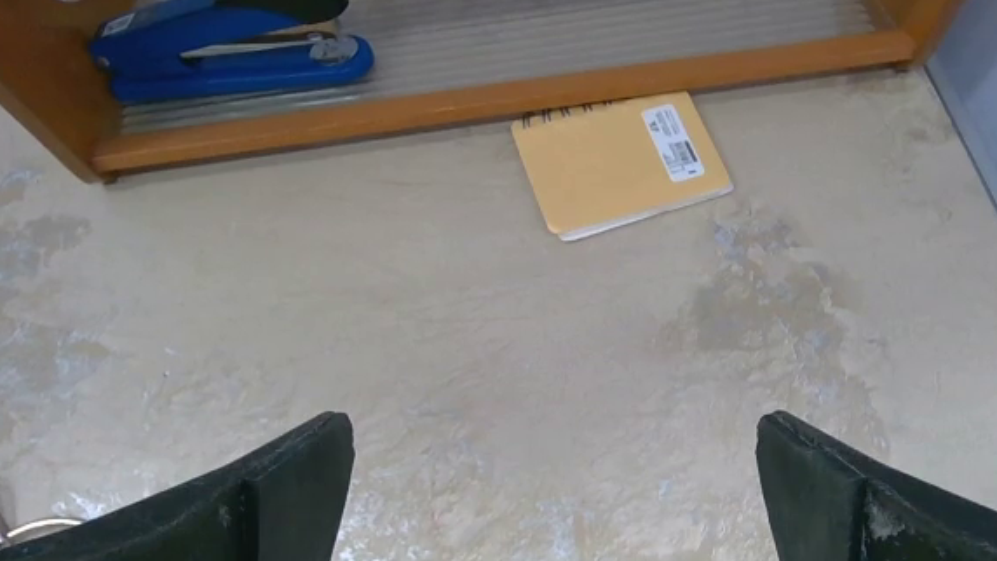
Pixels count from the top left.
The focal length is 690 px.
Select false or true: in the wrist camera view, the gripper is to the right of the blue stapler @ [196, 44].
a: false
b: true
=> b
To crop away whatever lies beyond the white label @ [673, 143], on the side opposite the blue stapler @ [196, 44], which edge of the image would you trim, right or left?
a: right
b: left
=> a
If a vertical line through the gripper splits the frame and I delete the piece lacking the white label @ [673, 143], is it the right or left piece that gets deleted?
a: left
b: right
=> a
